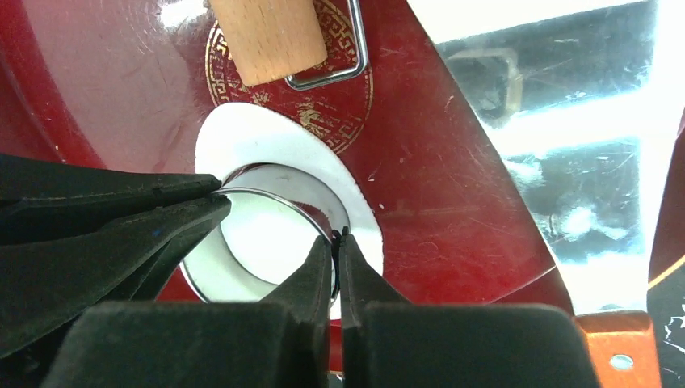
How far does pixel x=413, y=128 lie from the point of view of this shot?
I'd say 13.7 centimetres.

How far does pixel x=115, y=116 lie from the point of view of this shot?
I'd say 16.6 centimetres.

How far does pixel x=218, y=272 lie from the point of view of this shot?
I'd say 17.2 centimetres.

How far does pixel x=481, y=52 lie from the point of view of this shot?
I'd say 11.4 centimetres.

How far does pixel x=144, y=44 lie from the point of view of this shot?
I'd say 14.4 centimetres.

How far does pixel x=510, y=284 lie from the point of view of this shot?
I'd say 16.4 centimetres.

